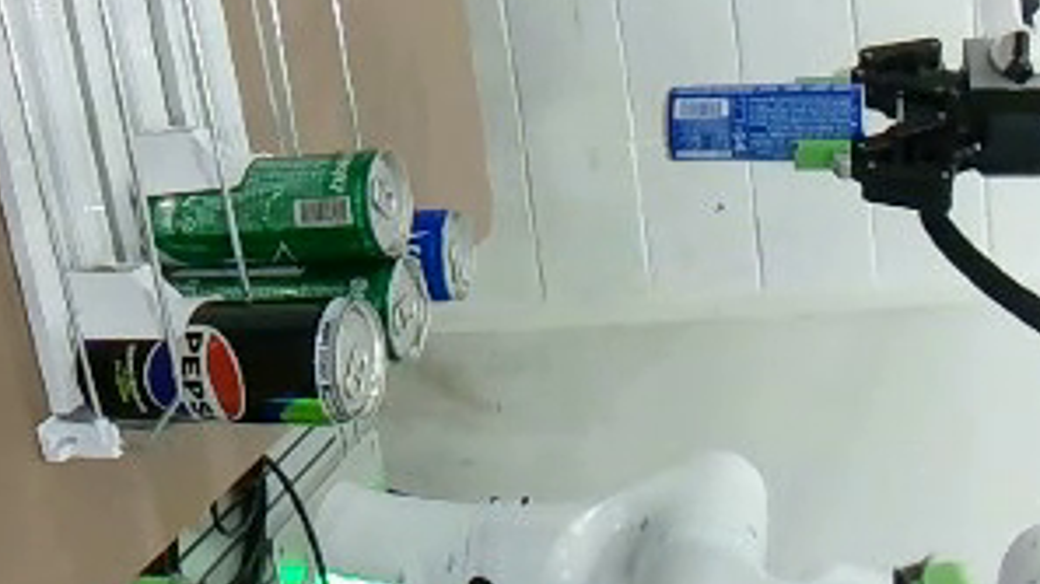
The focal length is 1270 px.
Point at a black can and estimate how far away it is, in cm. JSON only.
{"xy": [299, 361], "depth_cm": 52.4}
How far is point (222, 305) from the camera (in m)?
0.552
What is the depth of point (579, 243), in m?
2.113
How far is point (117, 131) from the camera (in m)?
0.623
